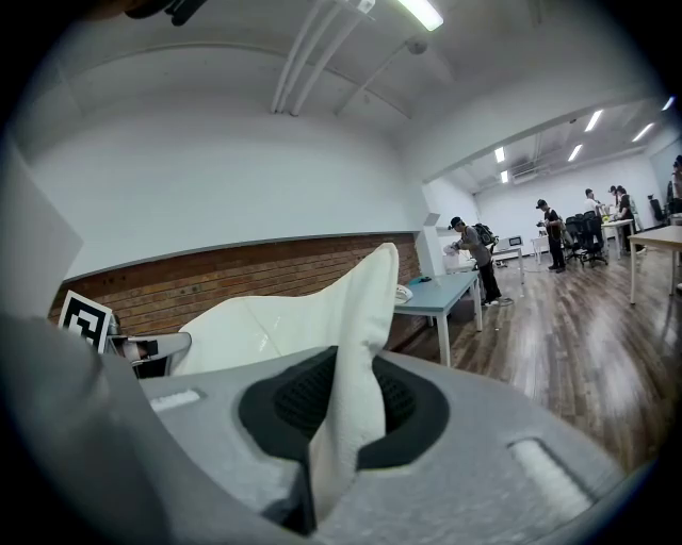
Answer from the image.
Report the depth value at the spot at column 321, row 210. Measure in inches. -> Around 50.5 inches.
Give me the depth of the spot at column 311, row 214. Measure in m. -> Around 1.223 metres.
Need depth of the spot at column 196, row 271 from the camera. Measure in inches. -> Around 32.9 inches.
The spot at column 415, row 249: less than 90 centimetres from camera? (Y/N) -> N.
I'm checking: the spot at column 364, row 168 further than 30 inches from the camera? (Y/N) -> Y.
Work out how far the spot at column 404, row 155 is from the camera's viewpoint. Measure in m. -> Around 2.133 metres.
